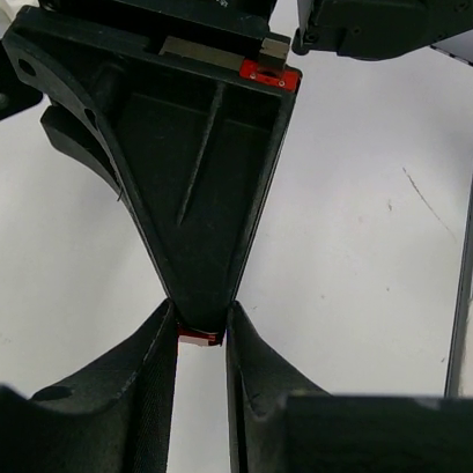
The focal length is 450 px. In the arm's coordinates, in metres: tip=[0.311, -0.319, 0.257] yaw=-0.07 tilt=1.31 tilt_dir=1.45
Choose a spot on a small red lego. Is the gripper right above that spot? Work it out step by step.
Small red lego: at (200, 337)
Where the gripper would land: (201, 308)
Error right in the image: about -0.005 m
Error up in the image: about -0.018 m
Image right, in the arm's axes = (cos(yaw), sin(yaw)) = (cos(-0.07), sin(-0.07)) = (0.998, -0.070)
Image up, in the arm's axes = (-sin(yaw), cos(yaw)) = (0.070, 0.998)
Move = error right * image right + error up * image up = -0.005 * (0.998, -0.070) + (-0.018) * (0.070, 0.998) = (-0.006, -0.018) m
Target = tip + move = (0.311, -0.319) + (-0.006, -0.018) = (0.305, -0.337) m
Length of the move = sqrt((-0.006)^2 + (-0.018)^2) = 0.019 m
Lined up (within 0.02 m)? 0.019 < 0.02, so yes
